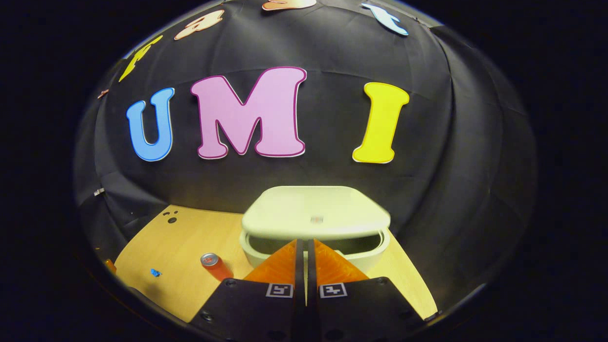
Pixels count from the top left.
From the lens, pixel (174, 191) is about 21.5 in away.
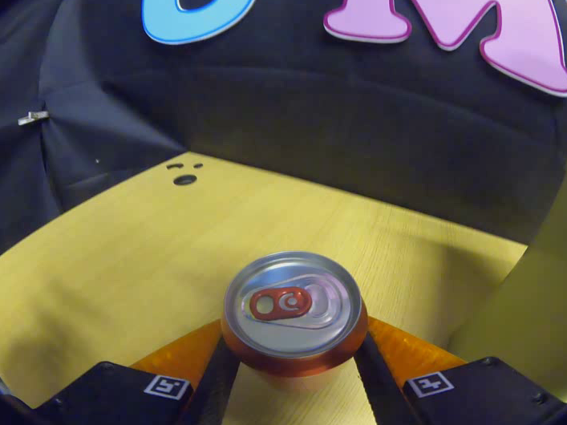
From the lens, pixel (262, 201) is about 18.9 in away.
